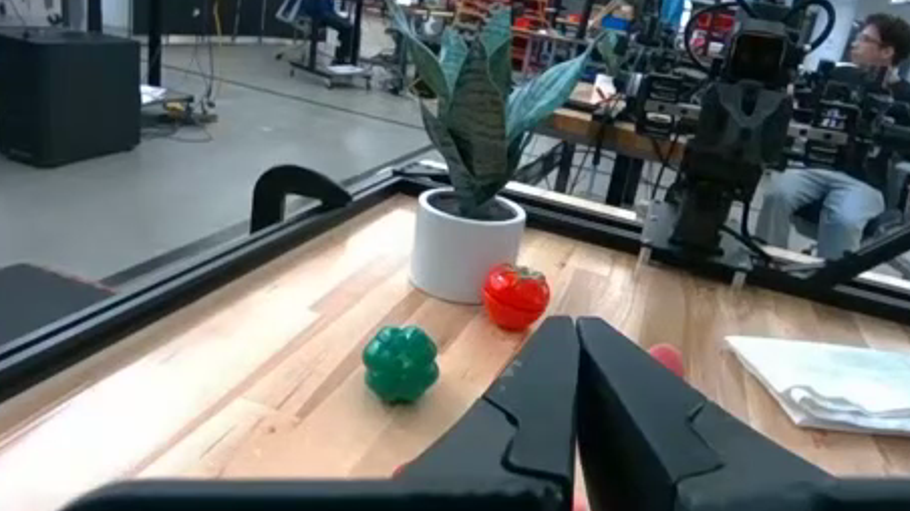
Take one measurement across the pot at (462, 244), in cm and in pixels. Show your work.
True size ≈ 8.9 cm
Opposite edges: (415, 240), (516, 256)
Size in the image = sqrt((516 - 415)^2 + (256 - 240)^2) = 102 px
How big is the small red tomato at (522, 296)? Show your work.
True size ≈ 5.3 cm
Opposite edges: (482, 296), (548, 296)
Size in the image = 548 - 482 = 66 px
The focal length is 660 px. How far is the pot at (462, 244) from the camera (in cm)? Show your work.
Depth = focal length * true size / size in the image = 660 * 8.9 / 102 = 57.6 cm
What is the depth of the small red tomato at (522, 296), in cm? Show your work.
Depth = focal length * true size / size in the image = 660 * 5.3 / 66 = 53.0 cm
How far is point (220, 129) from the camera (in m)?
4.37
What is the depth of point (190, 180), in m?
3.37
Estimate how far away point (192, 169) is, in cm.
354.2
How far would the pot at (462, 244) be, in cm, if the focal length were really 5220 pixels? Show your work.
Depth = focal length * true size / size in the image = 5220 * 8.9 / 102 = 455.5 cm
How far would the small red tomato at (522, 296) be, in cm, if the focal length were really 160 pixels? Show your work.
Depth = focal length * true size / size in the image = 160 * 5.3 / 66 = 12.8 cm
